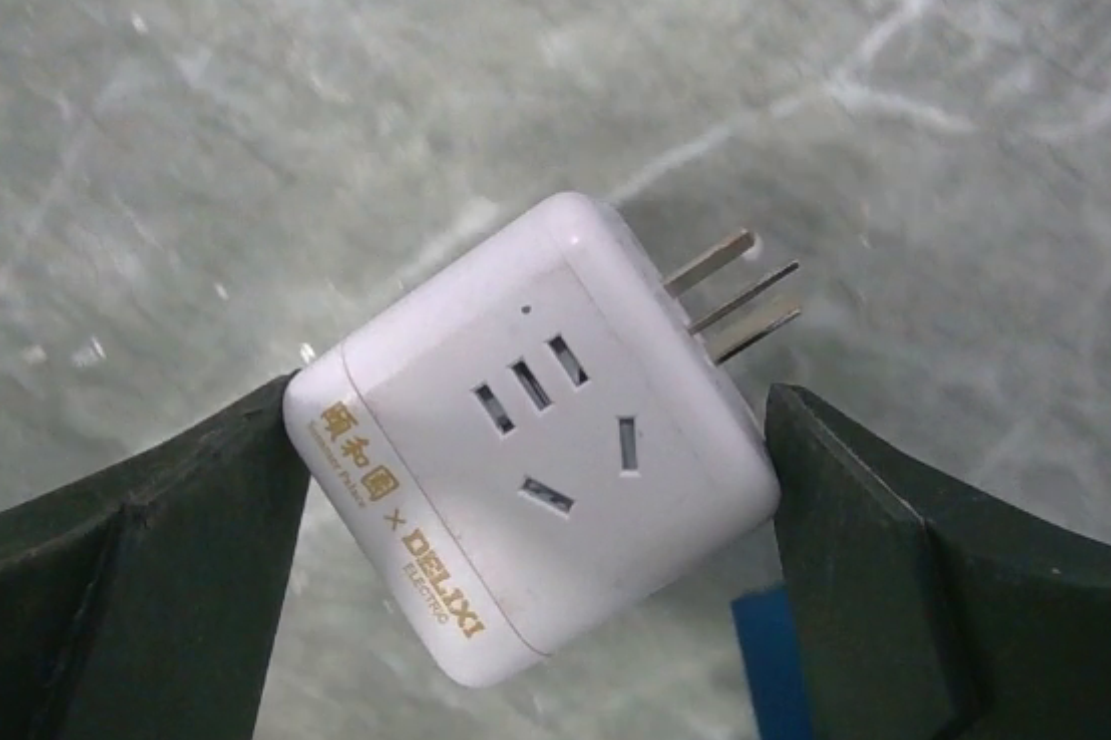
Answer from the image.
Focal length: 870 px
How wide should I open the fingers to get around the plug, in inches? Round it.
2 inches.
